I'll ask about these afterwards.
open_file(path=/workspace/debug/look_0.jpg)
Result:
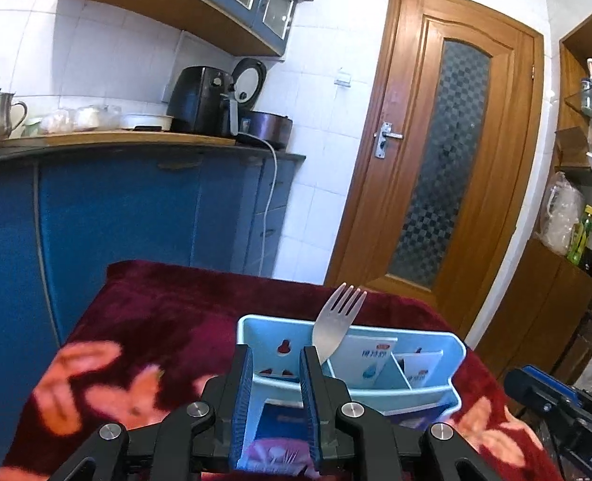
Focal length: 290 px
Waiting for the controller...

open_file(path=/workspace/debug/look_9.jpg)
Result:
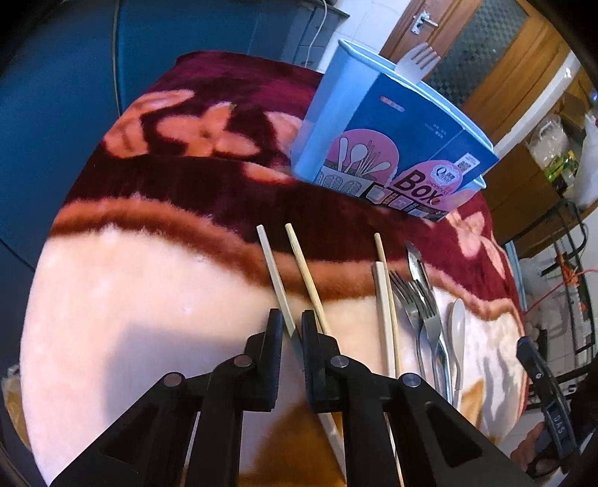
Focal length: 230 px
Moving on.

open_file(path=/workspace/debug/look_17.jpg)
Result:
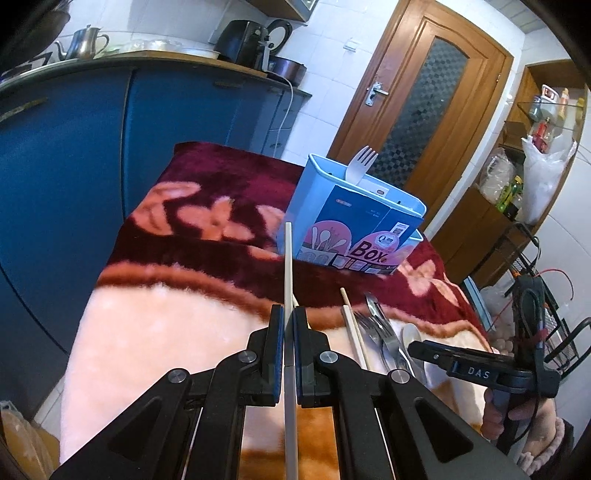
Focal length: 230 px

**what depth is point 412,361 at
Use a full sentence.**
From where the picture was taken, point 412,361 is about 0.21 m away.

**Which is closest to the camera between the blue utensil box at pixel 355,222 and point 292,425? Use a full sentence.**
Between the blue utensil box at pixel 355,222 and point 292,425, the one more in the foreground is point 292,425.

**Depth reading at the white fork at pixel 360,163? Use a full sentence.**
The distance between the camera and the white fork at pixel 360,163 comes out to 0.26 m.

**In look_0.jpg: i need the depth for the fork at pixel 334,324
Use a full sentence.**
Relative to the camera, the fork at pixel 334,324 sits at a depth of 0.20 m.

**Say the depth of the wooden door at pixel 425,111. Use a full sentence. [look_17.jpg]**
Seen from the camera, the wooden door at pixel 425,111 lies at a depth of 1.04 m.

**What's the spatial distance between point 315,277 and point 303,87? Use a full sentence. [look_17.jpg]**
distance from point 315,277 to point 303,87 is roughly 1.48 m

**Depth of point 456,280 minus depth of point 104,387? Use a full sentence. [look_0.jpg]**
Seen from the camera, point 456,280 lies further off than point 104,387 by about 1.12 m.

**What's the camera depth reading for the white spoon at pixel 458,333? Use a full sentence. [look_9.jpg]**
The distance between the lens and the white spoon at pixel 458,333 is 0.15 m.

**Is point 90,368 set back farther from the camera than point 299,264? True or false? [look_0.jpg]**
False

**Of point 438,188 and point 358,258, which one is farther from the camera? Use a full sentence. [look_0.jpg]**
Looking at point 358,258 and point 438,188, the one further back is point 358,258.

